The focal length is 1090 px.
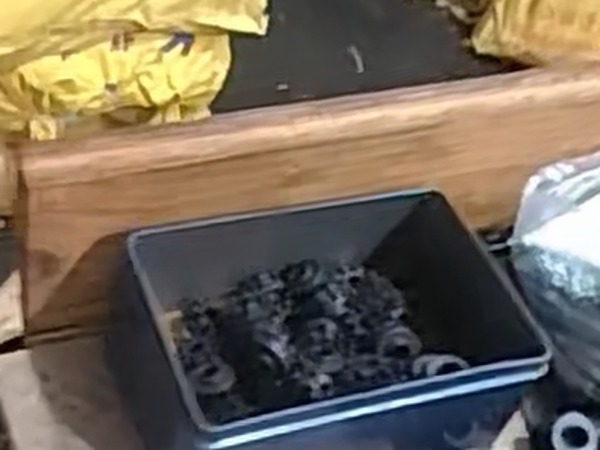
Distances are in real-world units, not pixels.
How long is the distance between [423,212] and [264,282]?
0.245ft

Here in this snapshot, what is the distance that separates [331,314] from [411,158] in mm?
78

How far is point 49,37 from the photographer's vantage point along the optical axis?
1.355 m

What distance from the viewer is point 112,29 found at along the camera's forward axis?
1.427 meters

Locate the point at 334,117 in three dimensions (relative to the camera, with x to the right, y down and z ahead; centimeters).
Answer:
(1.3, -4.4, 45.8)

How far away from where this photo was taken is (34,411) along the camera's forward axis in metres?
0.436

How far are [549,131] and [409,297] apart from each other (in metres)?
0.100

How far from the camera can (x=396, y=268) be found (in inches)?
19.47

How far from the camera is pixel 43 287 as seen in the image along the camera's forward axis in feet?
1.464

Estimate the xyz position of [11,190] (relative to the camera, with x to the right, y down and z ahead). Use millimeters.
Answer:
(-417, -50, 1545)

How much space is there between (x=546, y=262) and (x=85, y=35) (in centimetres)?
99.5

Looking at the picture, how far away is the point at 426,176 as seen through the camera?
1.639 feet

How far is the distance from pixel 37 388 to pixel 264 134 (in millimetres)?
140

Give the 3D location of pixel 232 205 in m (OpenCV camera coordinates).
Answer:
(-0.028, -0.008, 0.451)

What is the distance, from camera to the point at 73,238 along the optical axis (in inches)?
16.91

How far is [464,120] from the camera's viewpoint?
0.481 m

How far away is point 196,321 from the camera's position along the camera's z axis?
47.0 cm
